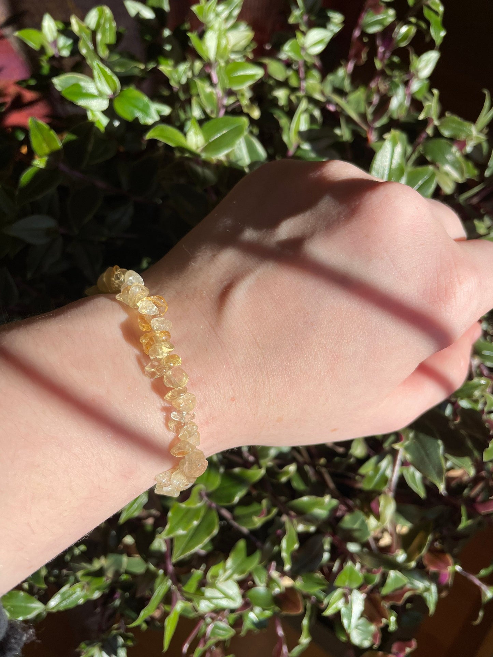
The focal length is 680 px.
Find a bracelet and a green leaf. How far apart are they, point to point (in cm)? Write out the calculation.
Bracelet: at (163, 370), depth ≈ 18.3 cm
Green leaf: at (426, 457), depth ≈ 22.3 cm
Offset in the image plane ≈ 8.6 cm
Depth offset = 22.3 - 18.3 = 4.0 cm
Straight-line distance = √(offset in the image plane² + depth offset²) = √(8.6² + 4.0²) = 9.5 cm
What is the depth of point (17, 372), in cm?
17.6
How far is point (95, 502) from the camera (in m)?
0.182
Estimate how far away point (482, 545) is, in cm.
29.1
